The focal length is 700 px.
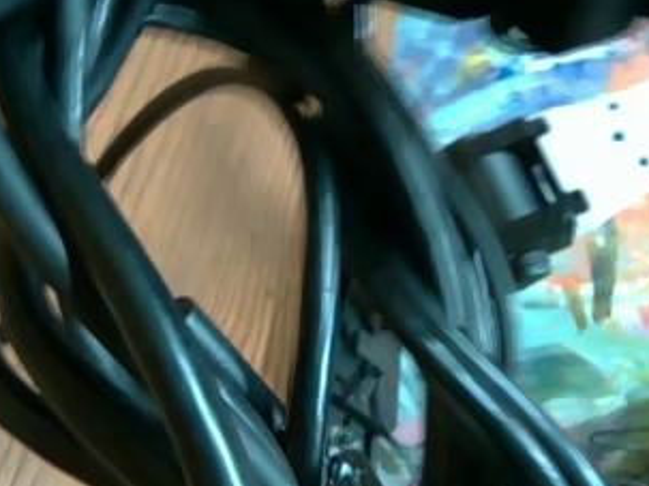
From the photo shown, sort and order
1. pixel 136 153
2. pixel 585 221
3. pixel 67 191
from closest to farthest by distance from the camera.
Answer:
pixel 67 191 → pixel 585 221 → pixel 136 153

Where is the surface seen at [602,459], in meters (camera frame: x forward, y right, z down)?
(1.477, 0.590, 0.459)

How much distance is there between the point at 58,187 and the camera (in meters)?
0.079

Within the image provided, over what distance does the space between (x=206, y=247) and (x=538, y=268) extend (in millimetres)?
186

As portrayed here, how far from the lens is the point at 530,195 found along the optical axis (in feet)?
1.204

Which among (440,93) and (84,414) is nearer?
(84,414)

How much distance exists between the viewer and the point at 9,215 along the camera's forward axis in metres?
0.079

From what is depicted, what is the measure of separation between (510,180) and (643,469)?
128.0 centimetres

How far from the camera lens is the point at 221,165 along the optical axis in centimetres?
45.3

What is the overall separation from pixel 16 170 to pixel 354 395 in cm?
34.1

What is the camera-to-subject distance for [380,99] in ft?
0.317

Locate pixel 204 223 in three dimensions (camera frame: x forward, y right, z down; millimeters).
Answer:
(416, -72, -12)

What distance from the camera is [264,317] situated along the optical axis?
16.44 inches

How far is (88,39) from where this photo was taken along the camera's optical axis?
89mm

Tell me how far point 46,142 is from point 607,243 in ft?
3.862

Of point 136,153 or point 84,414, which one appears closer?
point 84,414

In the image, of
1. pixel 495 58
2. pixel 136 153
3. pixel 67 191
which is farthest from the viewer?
pixel 495 58

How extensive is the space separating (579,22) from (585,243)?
3.737 feet

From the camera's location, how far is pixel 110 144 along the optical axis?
382 millimetres

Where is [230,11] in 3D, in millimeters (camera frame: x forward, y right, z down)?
(100, -14, -33)

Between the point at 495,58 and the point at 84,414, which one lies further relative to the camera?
the point at 495,58

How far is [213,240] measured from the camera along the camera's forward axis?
0.414 metres

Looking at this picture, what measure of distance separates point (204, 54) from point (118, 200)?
0.559 ft
